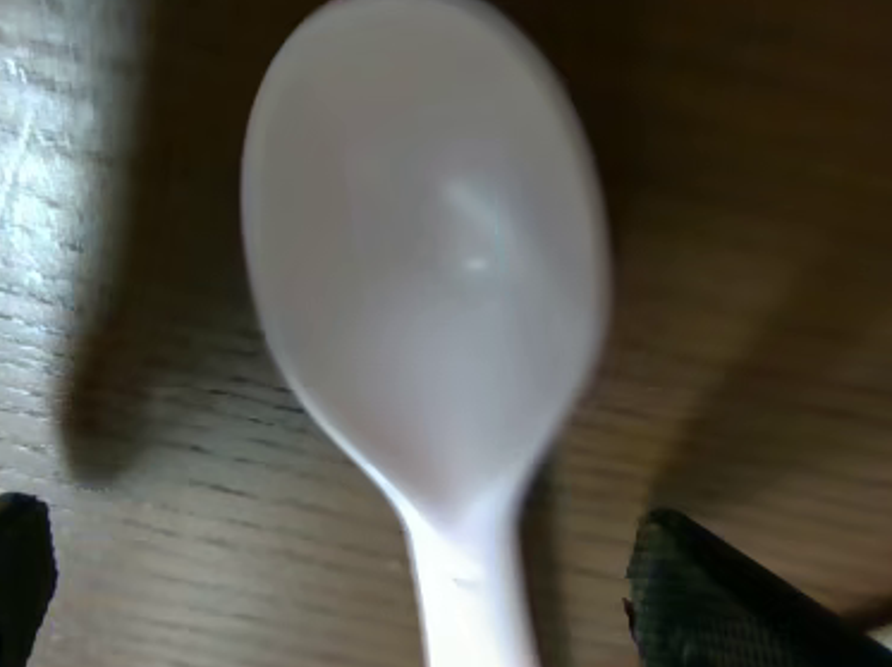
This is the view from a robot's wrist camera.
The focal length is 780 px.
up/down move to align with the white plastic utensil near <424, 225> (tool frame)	Up 4.5 cm.
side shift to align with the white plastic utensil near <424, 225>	Right 0.9 cm.
